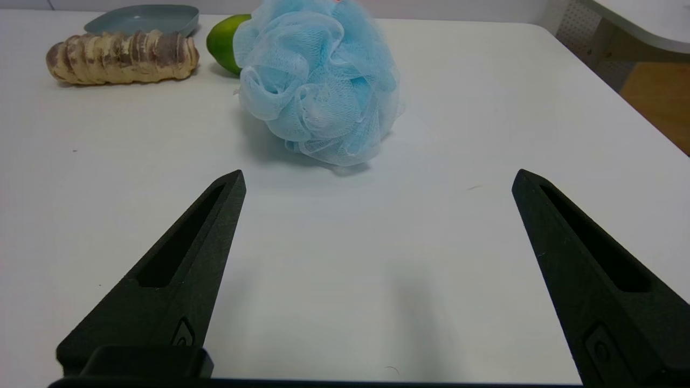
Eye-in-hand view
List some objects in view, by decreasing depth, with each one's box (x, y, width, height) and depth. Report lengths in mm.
- gray plate: [84, 5, 115, 32]; 529 mm
- brown ridged larva toy: [46, 30, 153, 55]; 378 mm
- blue mesh bath sponge: [233, 0, 168, 166]; 237 mm

